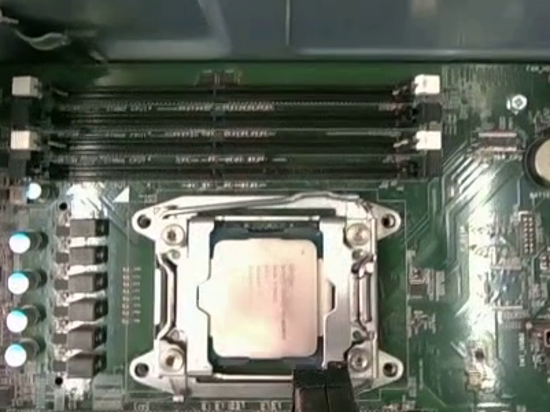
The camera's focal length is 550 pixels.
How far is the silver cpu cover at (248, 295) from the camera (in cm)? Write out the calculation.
Real size ≈ 8.2 cm
Endpoints: (155, 297), (376, 293)
Apparent size = √((376 − 155)² + (297 − 293)²) = 221 px
Distance = focal length × real size ÷ apparent size = 550 × 8.2 ÷ 221 = 20.4 cm
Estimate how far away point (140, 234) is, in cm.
20.9
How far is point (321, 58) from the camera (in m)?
0.21
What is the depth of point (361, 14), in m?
0.17
